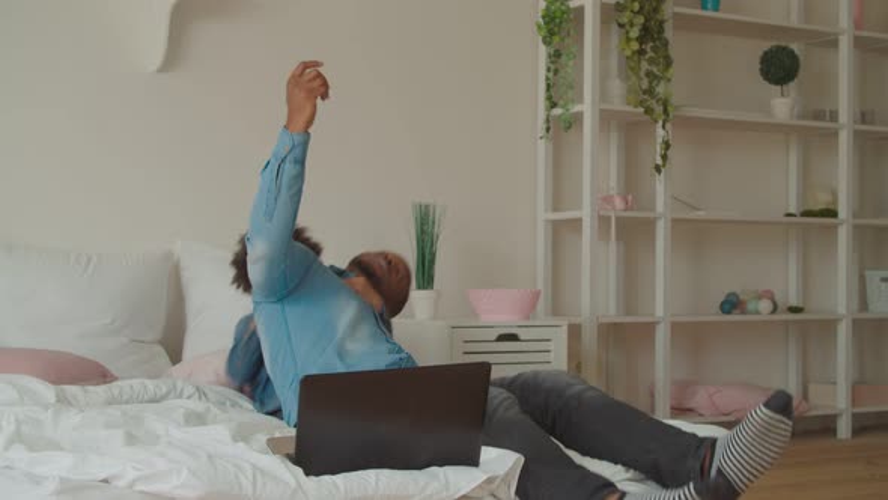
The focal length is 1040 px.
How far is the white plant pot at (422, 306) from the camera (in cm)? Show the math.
Edges: (423, 289), (423, 320)
Actual span ~ 10.7 cm
Span in pixels = 320 - 289 = 31 px
Depth = focal length * actual span / span in pixels = 1040 * 10.7 / 31 = 359.0 cm
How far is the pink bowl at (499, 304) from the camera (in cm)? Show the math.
Edges: (469, 301), (538, 301)
Actual span ~ 24.5 cm
Span in pixels = 538 - 469 = 69 px
Depth = focal length * actual span / span in pixels = 1040 * 24.5 / 69 = 369.3 cm
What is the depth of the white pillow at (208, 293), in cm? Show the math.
Edges: (203, 243), (210, 353)
Actual span ~ 35.2 cm
Span in pixels = sqrt((210 - 203)**2 + (353 - 243)**2) = 110 px
Depth = focal length * actual span / span in pixels = 1040 * 35.2 / 110 = 332.8 cm
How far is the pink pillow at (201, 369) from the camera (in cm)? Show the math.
Edges: (168, 372), (232, 382)
Actual span ~ 17.8 cm
Span in pixels = sqrt((232 - 168)**2 + (382 - 372)**2) = 65 px
Depth = focal length * actual span / span in pixels = 1040 * 17.8 / 65 = 284.8 cm
